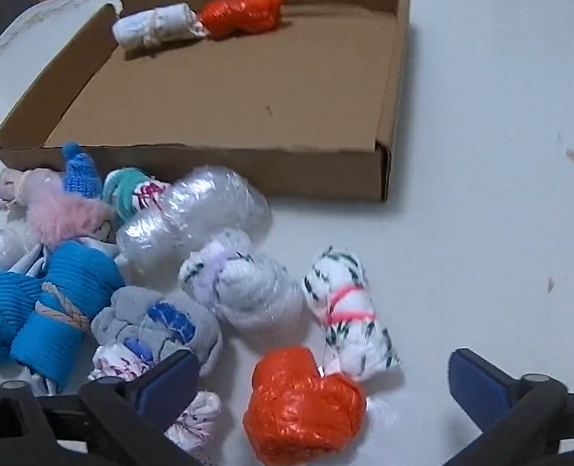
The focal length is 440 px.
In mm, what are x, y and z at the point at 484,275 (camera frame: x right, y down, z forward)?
(102, 22, 211)

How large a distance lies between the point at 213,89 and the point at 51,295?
203mm

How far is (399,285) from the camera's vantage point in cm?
21.7

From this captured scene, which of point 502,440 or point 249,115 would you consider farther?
point 249,115

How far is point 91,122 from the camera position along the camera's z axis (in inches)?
13.51

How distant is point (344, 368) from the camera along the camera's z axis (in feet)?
0.563

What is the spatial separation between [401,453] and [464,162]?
0.174m

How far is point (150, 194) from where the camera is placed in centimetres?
23.2

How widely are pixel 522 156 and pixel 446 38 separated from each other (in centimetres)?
14.4

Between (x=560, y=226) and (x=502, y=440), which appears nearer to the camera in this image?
(x=502, y=440)

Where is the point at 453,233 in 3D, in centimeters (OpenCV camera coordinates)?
(9.0, 0.0, 22.7)

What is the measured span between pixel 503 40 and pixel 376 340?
299 millimetres

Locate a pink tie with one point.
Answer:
(350, 318)

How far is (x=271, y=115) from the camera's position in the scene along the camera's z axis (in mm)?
300

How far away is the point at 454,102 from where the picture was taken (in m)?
0.285

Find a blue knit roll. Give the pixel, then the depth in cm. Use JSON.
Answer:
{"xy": [43, 318], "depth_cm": 19.4}

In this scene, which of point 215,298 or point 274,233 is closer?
point 215,298

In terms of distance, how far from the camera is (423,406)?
0.594 ft

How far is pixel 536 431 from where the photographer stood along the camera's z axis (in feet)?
0.211
